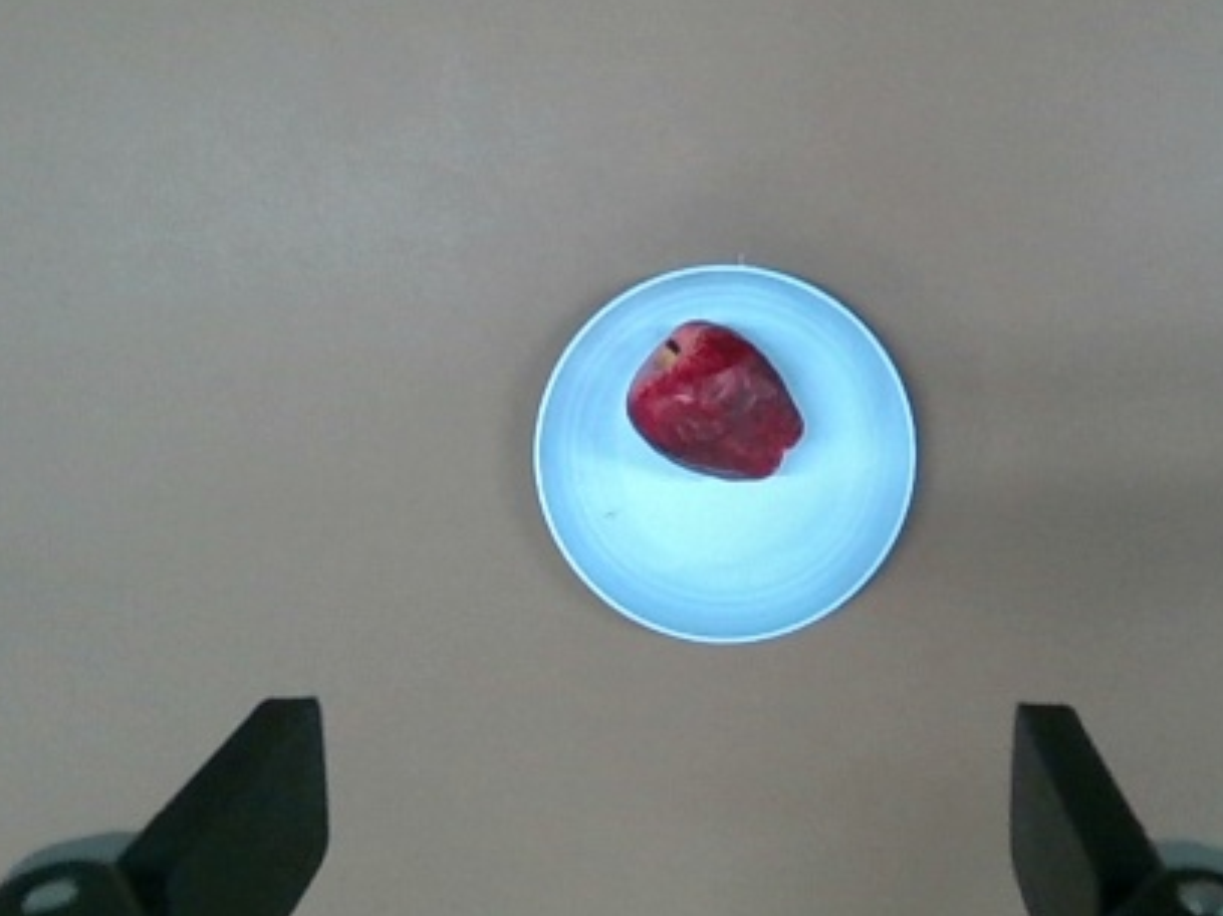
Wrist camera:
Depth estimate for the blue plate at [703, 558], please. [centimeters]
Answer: 63.8 centimeters.
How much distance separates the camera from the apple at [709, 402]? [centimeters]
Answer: 56.8 centimeters.
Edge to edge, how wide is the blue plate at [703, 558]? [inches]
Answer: 7.9 inches.
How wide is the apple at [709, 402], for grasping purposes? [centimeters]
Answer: 8.5 centimeters.
